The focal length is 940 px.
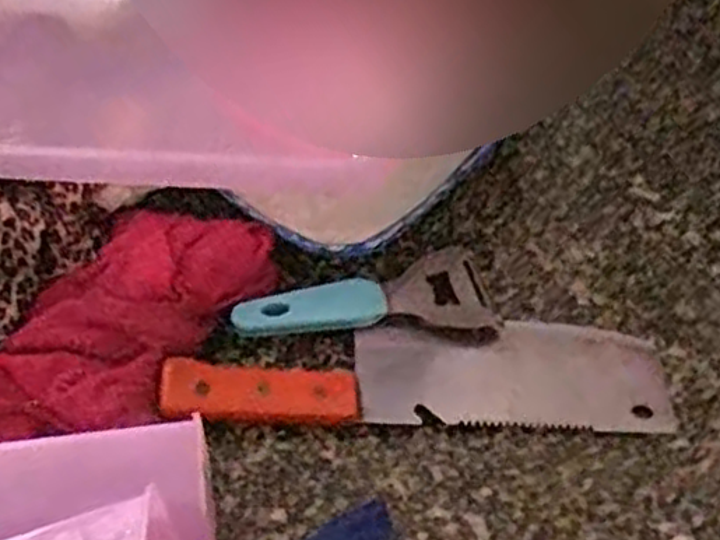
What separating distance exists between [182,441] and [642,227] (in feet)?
1.034

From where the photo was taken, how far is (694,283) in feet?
1.821

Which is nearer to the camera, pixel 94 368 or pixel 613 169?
pixel 94 368

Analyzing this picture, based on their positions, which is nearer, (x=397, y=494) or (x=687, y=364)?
(x=397, y=494)

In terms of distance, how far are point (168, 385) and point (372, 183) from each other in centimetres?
16.8

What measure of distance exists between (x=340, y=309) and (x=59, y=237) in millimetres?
153

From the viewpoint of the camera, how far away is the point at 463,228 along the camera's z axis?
568 mm

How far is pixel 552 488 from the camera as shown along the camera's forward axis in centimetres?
47.9

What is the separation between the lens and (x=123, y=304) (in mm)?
477

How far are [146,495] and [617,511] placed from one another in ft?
0.784

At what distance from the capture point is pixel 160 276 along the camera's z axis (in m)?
0.483

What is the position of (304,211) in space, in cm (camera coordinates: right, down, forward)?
(-3.2, -3.3, 53.3)

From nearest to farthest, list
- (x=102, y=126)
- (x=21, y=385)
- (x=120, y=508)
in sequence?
(x=120, y=508) → (x=21, y=385) → (x=102, y=126)

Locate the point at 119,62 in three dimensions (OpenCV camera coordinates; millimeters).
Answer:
(-163, -140, 640)

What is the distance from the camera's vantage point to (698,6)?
66.3 cm

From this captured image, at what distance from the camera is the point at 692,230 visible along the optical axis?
576 mm

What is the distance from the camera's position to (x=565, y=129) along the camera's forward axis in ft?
2.009

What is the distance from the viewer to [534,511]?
47.2 cm

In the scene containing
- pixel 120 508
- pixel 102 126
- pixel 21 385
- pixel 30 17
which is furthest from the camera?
pixel 102 126

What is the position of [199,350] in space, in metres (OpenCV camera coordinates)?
(-0.084, 0.042, 0.491)

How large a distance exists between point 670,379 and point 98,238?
0.317 metres

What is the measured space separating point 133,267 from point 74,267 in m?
0.032

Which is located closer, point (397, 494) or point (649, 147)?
point (397, 494)
